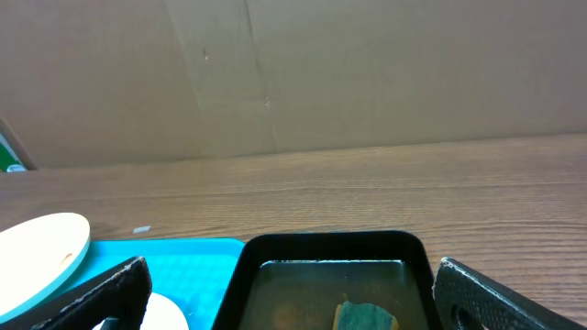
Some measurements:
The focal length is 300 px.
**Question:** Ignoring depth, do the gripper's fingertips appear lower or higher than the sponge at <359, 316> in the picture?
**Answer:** higher

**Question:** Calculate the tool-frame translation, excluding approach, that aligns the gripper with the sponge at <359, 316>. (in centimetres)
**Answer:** 6.1 centimetres to the right, 16.1 centimetres down

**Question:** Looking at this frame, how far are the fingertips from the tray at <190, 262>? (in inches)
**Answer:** about 12.5 inches

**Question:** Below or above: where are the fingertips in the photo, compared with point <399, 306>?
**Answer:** above

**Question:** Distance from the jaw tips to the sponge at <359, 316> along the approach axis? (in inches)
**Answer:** about 4.4 inches

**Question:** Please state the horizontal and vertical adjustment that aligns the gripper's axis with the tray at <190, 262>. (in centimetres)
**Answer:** 12.8 centimetres to the left, 19.7 centimetres down

